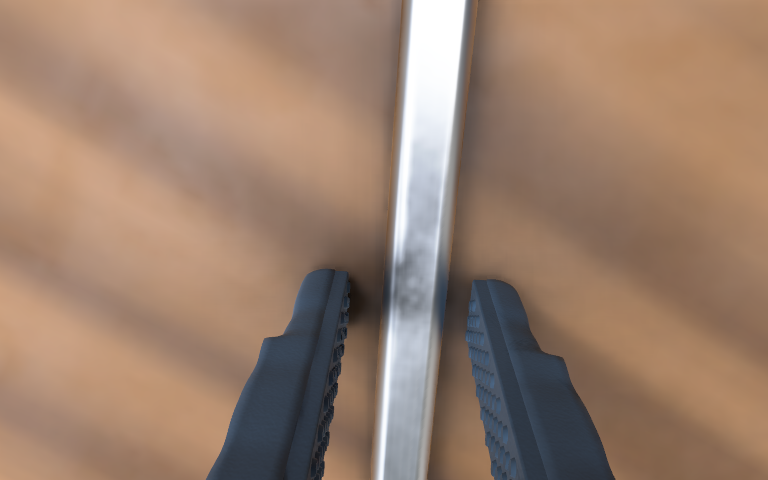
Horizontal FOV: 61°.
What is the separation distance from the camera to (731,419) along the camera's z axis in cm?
17.7

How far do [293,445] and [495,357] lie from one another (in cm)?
4.7

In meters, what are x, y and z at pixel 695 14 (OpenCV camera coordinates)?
(0.068, -0.049, 0.141)

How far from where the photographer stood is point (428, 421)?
16.9 centimetres

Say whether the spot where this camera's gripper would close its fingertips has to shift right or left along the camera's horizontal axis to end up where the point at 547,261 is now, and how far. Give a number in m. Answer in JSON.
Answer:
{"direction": "right", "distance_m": 0.035}

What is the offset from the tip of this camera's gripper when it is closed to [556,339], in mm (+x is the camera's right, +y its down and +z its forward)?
(39, 10, 3)

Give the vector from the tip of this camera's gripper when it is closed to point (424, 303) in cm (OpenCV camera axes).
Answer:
(0.3, -0.1, -1.1)

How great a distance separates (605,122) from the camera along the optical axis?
0.492ft

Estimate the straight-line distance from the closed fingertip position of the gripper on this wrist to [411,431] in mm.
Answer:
34

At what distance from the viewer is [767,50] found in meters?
0.143

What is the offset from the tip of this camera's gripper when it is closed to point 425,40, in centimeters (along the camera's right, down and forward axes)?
(0.2, -5.8, -3.2)

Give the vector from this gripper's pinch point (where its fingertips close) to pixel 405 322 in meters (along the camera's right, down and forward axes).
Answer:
(-0.001, 0.004, -0.009)

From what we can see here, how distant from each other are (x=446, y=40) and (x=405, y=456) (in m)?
0.106

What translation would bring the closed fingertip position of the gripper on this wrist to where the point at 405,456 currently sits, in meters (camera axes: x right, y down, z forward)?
(-0.001, 0.041, 0.005)

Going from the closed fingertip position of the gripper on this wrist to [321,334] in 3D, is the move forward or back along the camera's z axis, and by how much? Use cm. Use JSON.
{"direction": "back", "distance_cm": 3.6}

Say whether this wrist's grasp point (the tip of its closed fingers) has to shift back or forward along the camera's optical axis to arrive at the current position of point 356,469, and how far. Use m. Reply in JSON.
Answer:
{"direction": "forward", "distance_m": 0.019}

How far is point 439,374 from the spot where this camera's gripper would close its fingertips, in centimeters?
2.3

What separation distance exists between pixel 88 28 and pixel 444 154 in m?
0.085

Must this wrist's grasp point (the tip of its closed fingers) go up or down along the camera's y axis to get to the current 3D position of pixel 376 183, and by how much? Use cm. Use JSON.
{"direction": "up", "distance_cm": 3.0}

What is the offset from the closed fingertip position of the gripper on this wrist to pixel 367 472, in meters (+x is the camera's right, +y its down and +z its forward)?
(-0.011, 0.050, 0.019)
